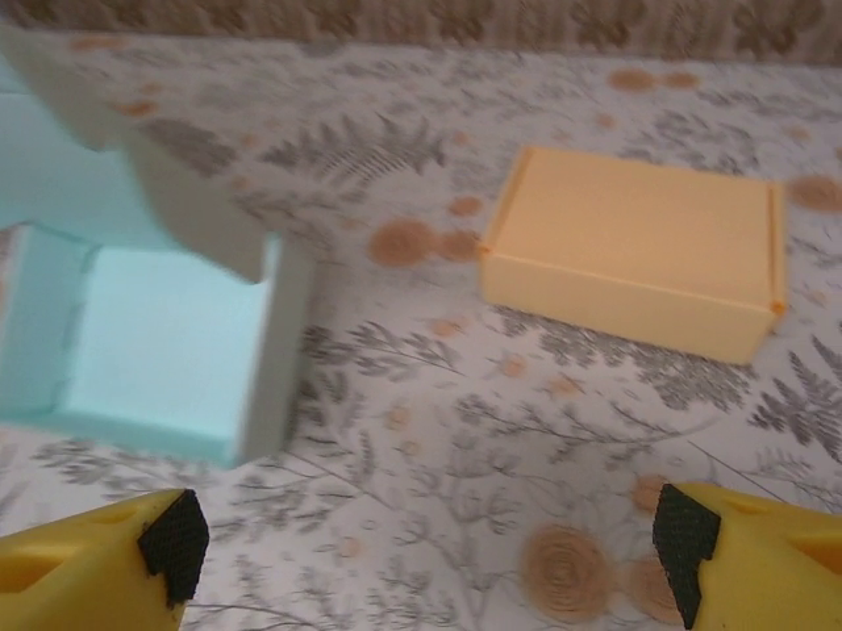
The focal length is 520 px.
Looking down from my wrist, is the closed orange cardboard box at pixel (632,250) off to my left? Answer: no
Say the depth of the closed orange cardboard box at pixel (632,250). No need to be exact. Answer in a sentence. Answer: The depth is 272 millimetres.
